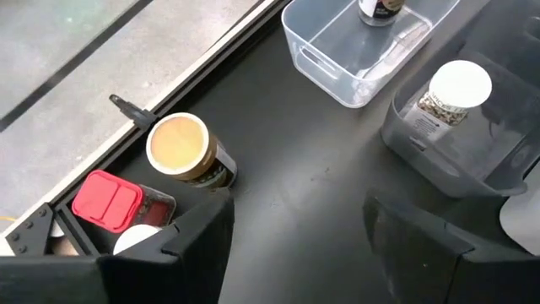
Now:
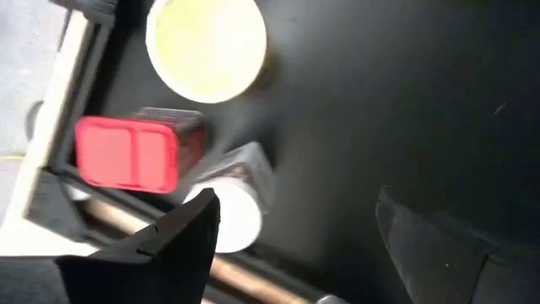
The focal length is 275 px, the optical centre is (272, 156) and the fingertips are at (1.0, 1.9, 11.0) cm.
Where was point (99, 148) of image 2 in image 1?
[94, 188]
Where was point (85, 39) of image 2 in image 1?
[126, 134]
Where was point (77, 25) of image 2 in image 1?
[127, 126]
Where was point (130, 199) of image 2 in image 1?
[84, 238]
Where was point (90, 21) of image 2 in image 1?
[135, 125]
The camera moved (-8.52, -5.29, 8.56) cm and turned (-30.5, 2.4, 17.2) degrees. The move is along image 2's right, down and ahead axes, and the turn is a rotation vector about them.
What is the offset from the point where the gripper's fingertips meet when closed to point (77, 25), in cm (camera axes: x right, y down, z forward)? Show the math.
Match in image 1: (127, 126)
Lens distortion: small
With the camera's turn undone = (127, 126) rotated by (30.5, -2.4, -17.2) degrees = (56, 13)
Parallax in x = 56 - 77 = -21 px
Pixels from centre = 56 - 272 = -216 px
Depth = (focal length * move right - pixels from centre * move ahead) / parallax = (275 * (-8.52) - (-216) * 8.56) / (-21) = (-2343 - (-1848.96)) / (-21) = -494.04 / (-21) = 23.5 cm
Right of the camera ~ -16.9 cm
Down from the camera ~ -11.3 cm
From the fingertips = (right, down, depth) - fingertips = (-16.9, -11.3, 23.5) - (1.0, 1.9, 11.0) = (-17.9, -13.2, 12.5) cm
Between the fingers? no
